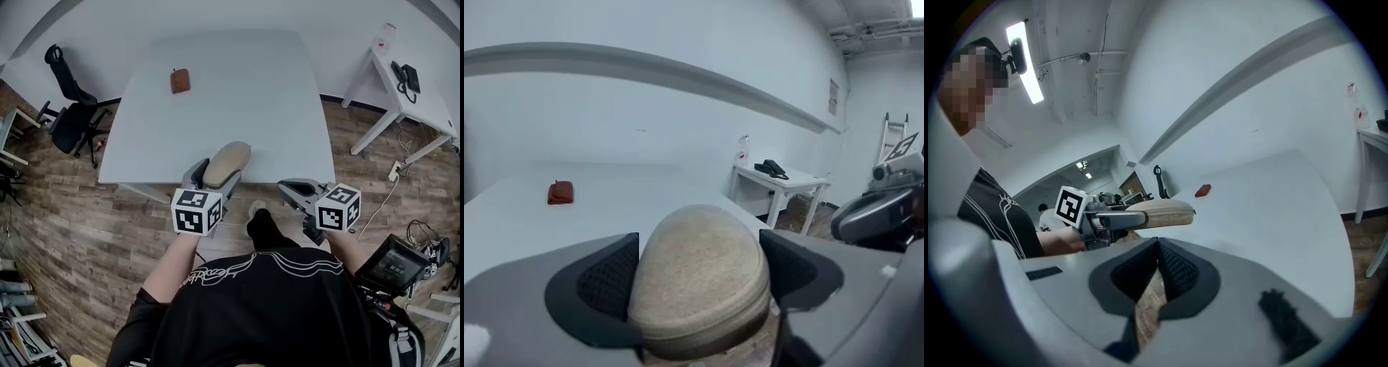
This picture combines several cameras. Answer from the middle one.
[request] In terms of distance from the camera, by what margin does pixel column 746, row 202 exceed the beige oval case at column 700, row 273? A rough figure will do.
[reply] 1590 millimetres
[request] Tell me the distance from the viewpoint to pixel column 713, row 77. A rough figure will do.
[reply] 1009 millimetres
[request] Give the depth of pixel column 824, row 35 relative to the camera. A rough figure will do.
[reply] 1241 millimetres
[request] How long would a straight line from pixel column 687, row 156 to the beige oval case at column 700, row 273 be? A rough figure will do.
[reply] 1176 millimetres
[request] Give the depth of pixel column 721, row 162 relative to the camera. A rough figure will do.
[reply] 1351 millimetres
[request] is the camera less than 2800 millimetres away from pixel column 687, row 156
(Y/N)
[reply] Y
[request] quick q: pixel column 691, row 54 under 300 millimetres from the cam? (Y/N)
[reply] N
